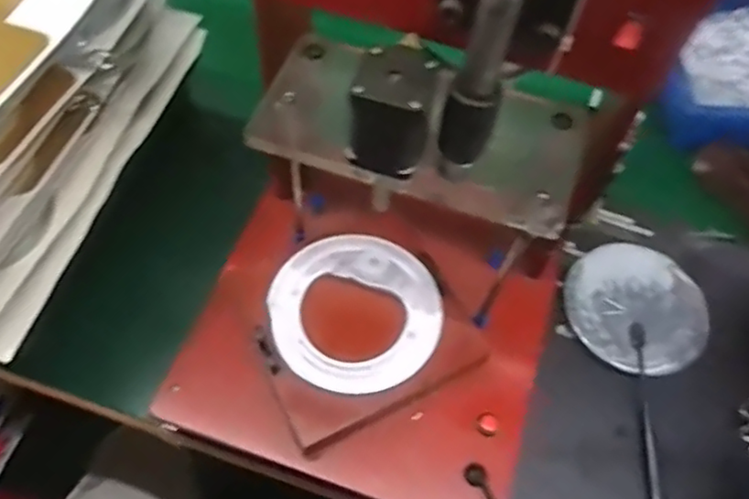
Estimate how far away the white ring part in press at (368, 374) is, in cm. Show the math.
Endpoints: (266, 312), (444, 312)
Real span ≈ 14.1 cm
Span in the image = 444 - 266 = 178 px
Focal length ≈ 620 px
Distance = focal length · real span / span in the image = 620 · 14.1 / 178 = 49.1 cm
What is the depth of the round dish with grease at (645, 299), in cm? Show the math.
Endpoints: (563, 308), (707, 308)
Real span ≈ 13.7 cm
Span in the image = 707 - 563 = 144 px
Distance = focal length · real span / span in the image = 620 · 13.7 / 144 = 59.0 cm
